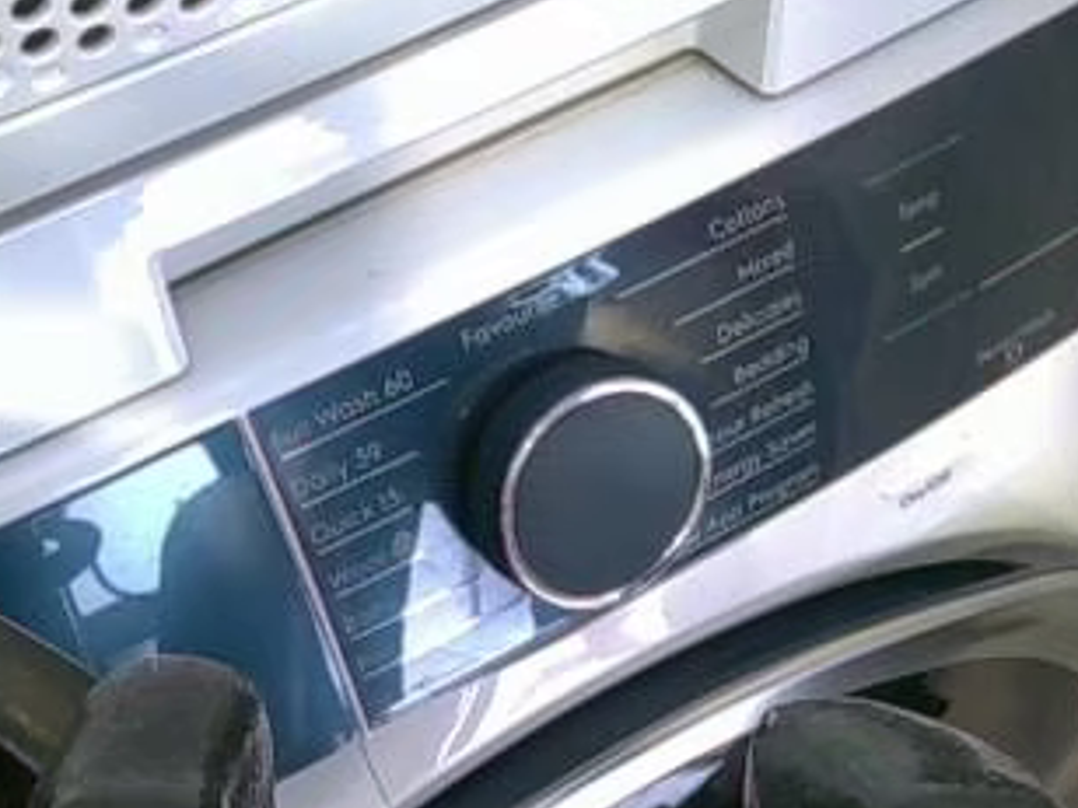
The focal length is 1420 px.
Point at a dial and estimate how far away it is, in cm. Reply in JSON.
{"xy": [589, 459], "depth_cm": 29.2}
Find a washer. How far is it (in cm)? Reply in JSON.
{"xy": [754, 316], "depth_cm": 31.1}
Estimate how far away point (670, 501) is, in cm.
30.6
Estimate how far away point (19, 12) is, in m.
0.186
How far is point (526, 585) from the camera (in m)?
0.310
